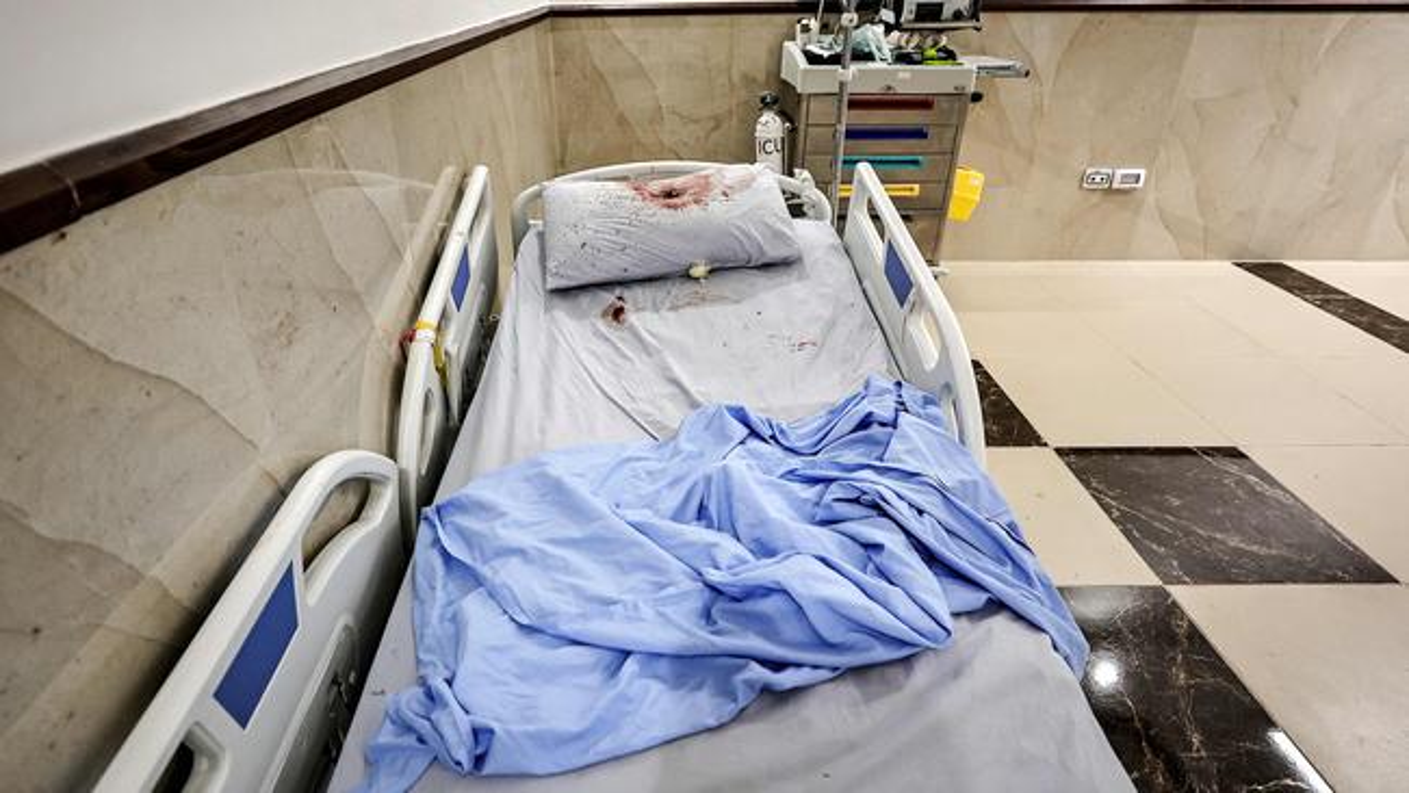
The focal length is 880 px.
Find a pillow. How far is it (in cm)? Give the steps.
Pixel: (664, 226)
Opposite edges: (545, 237), (787, 215)
Apparent span = √((787 - 545)² + (237 - 215)²) = 243 px
Physical span ≈ 55.7 cm
Distance = focal length · physical span / apparent span = 880 · 55.7 / 243 = 201.7 cm
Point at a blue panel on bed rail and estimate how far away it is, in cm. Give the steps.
Pixel: (261, 653)
Opposite edges: (230, 716), (291, 566)
Apparent span = √((291 - 230)² + (716 - 566)²) = 162 px
Physical span ≈ 17.1 cm
Distance = focal length · physical span / apparent span = 880 · 17.1 / 162 = 92.9 cm
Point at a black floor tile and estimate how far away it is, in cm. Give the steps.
Pixel: (1214, 518)
Opposite edges: (1063, 458), (1392, 579)
Apparent span = √((1392 - 1063)² + (579 - 458)²) = 351 px
Physical span ≈ 78.1 cm
Distance = focal length · physical span / apparent span = 880 · 78.1 / 351 = 195.8 cm
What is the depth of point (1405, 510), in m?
1.994
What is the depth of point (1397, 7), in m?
2.956
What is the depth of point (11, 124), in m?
0.756
